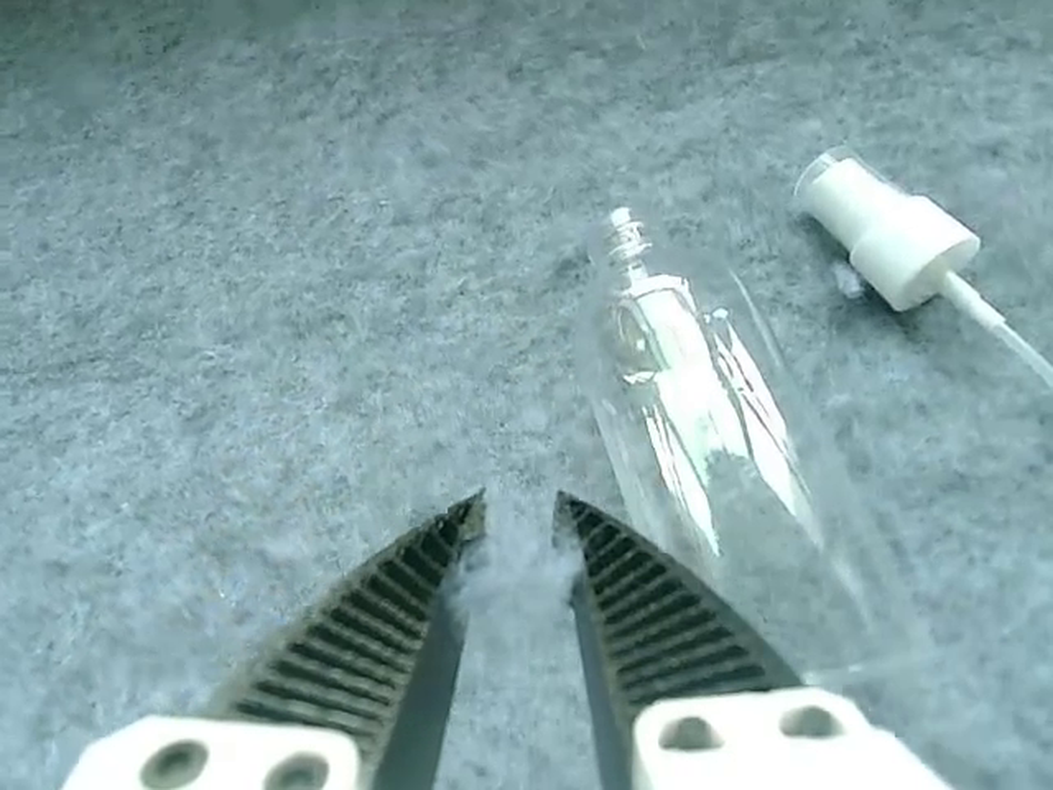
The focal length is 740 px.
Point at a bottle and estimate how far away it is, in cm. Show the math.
Position in the image: (732, 481)
Endpoints: (592, 236), (850, 693)
Size in the image = sqrt((850 - 592)^2 + (693 - 236)^2) = 525 px
Real size ≈ 12.9 cm
Distance from the camera = focal length * real size / size in the image = 740 * 12.9 / 525 = 18.2 cm
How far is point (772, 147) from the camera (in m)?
0.214
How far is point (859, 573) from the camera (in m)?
0.159
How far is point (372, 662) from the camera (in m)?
0.089
